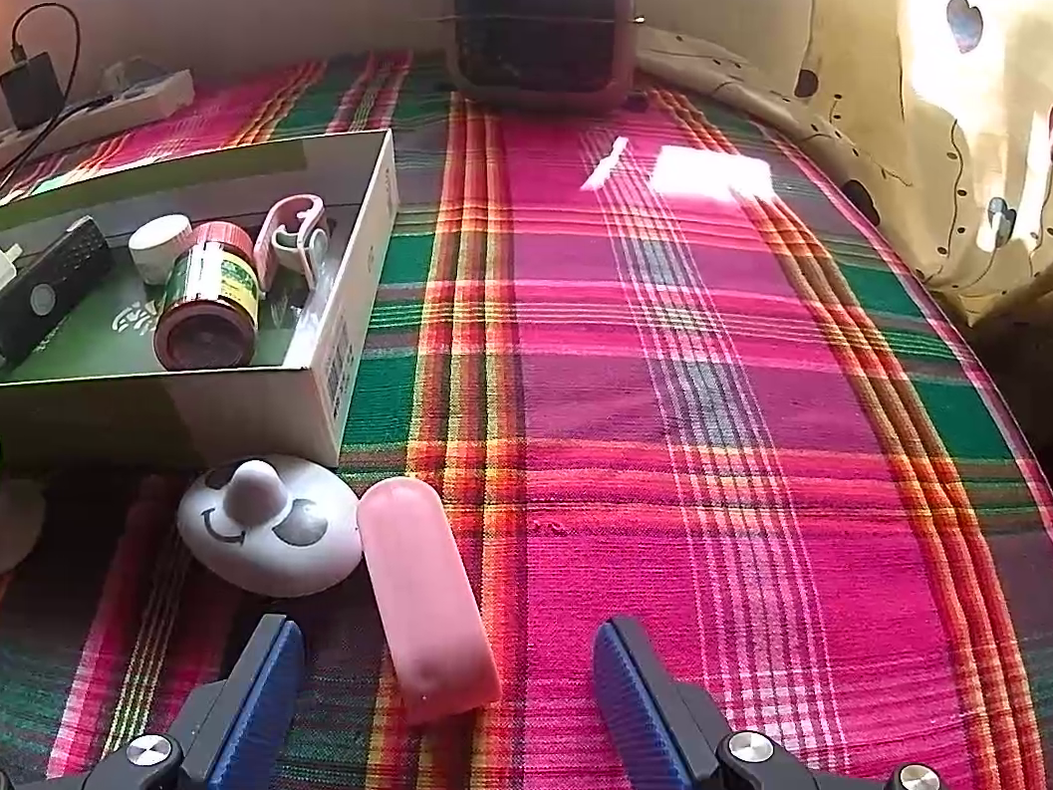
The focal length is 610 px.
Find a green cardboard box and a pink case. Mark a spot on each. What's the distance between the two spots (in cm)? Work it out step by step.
Green cardboard box: at (248, 395), depth ≈ 13.8 cm
Pink case: at (427, 599), depth ≈ 11.1 cm
Offset across the image ≈ 6.0 cm
Depth offset = 13.8 − 11.1 = 2.7 cm
Total distance = √(offset across the image² + depth offset²) = √(6.0² + 2.7²) = 6.6 cm
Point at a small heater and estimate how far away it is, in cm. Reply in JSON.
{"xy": [542, 16], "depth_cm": 27.7}
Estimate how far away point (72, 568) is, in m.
0.145
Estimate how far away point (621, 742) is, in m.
0.096
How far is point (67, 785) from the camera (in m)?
0.068
